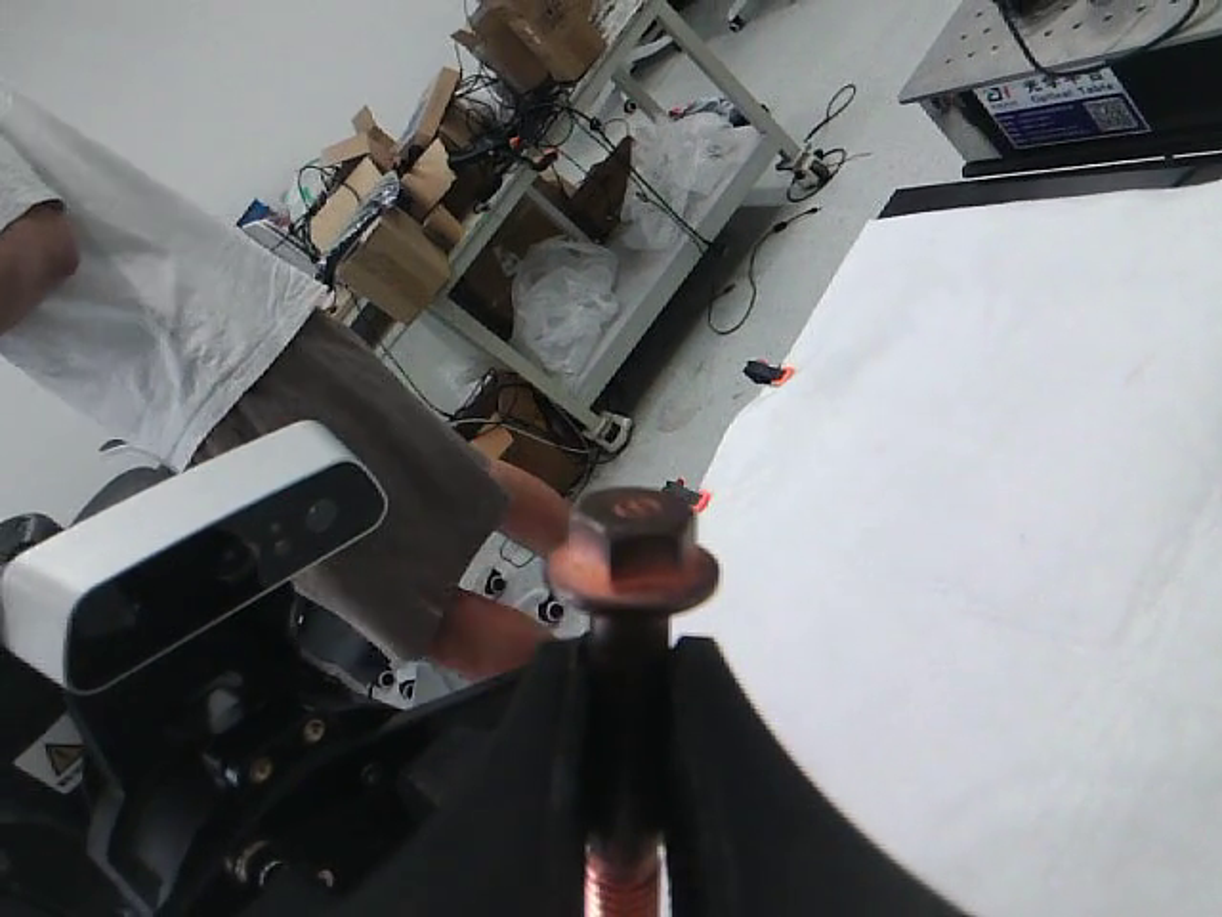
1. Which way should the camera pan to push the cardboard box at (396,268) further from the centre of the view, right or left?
Right.
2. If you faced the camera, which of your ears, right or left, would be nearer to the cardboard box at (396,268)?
Right.
